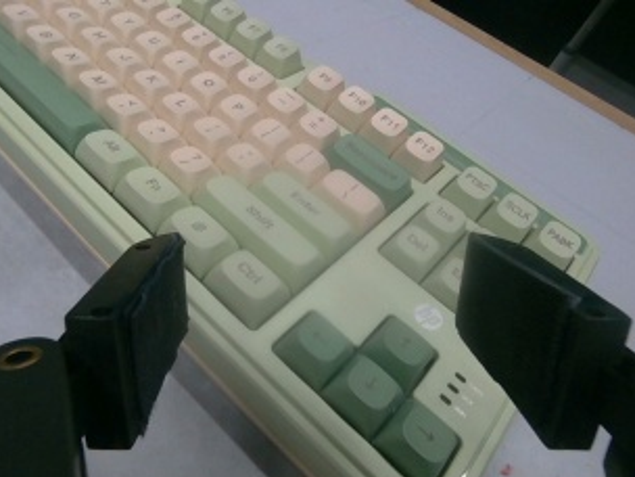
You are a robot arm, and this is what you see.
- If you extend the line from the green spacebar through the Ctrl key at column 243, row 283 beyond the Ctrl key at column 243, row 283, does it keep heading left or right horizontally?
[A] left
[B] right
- B
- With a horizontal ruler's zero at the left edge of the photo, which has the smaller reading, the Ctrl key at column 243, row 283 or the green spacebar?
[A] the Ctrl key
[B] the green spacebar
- B
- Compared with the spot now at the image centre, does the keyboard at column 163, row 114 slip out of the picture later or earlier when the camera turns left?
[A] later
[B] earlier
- A
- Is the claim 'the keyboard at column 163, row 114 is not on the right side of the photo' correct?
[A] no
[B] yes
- B
